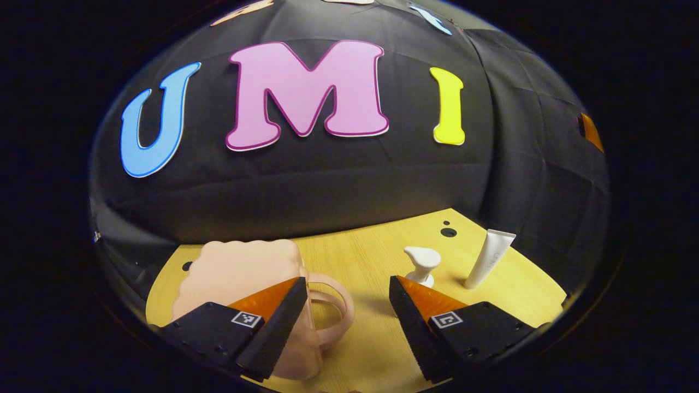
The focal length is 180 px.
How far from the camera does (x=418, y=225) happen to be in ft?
1.89

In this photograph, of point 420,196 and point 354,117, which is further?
point 420,196

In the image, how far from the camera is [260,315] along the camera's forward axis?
7.0 centimetres

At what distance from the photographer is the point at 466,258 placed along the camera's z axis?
1.292 ft

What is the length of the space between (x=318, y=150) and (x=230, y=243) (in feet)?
0.92

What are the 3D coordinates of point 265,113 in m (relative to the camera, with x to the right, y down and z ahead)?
(-0.171, -0.193, 0.276)

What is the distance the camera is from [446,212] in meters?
0.65

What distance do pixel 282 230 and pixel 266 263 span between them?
26.6cm

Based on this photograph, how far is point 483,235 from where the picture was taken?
480mm

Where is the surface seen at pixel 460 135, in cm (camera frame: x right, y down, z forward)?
(36.1, -24.8, 47.5)

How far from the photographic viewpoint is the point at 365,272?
398 millimetres

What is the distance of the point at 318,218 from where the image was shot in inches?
19.02

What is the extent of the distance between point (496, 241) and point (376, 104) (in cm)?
40.6

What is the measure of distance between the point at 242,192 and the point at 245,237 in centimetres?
20.3

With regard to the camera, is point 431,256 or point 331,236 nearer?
point 431,256

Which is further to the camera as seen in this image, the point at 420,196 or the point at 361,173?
the point at 420,196

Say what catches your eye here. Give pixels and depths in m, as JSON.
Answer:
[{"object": "closed pale pink suitcase", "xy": [235, 270], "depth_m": 0.200}, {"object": "white pump bottle", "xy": [420, 260], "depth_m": 0.190}, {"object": "white tube", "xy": [489, 265], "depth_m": 0.236}, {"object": "wooden table", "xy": [360, 250], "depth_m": 0.476}]

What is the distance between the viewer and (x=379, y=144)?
404 millimetres
